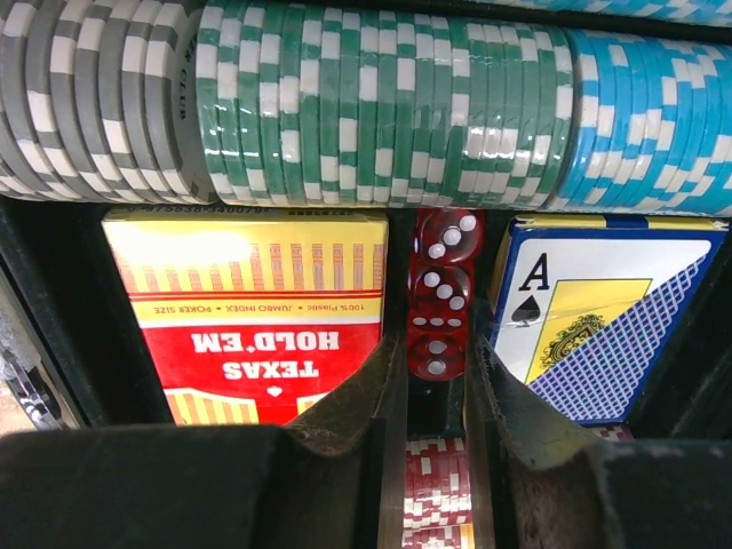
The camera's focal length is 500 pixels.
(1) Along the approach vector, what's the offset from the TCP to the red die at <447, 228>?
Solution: Approximately 1.5 cm
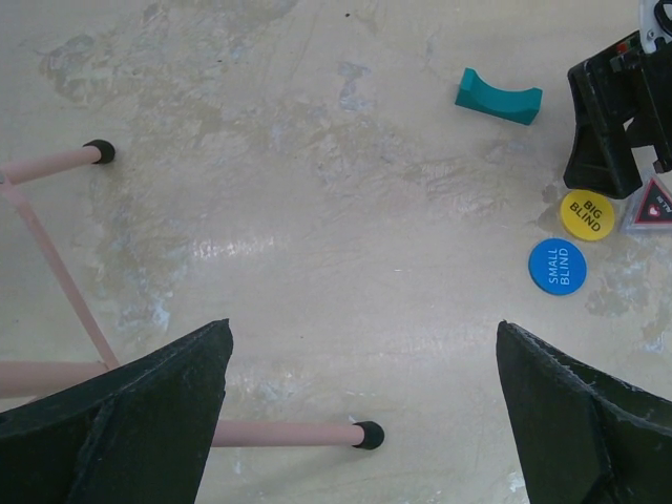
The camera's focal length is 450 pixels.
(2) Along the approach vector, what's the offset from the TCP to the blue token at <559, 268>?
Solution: Approximately 16.8 cm
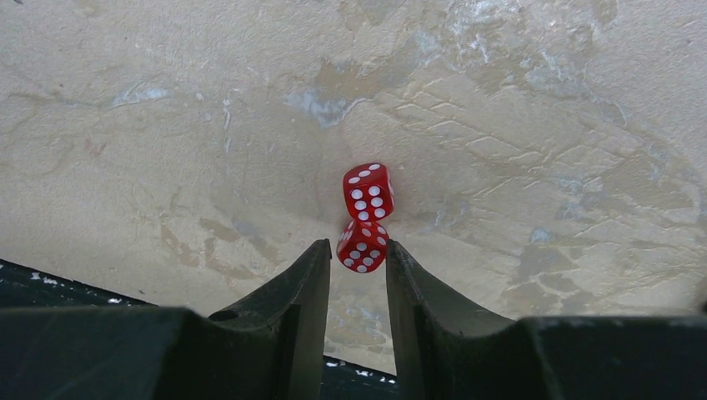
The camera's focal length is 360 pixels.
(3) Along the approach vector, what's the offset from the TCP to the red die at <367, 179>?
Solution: Approximately 1.6 cm
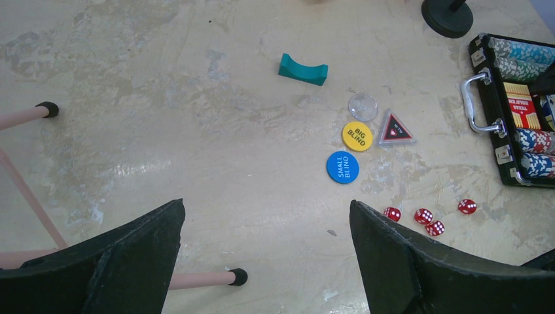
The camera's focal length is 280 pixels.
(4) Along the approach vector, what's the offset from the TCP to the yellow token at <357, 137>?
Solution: Approximately 23.7 cm
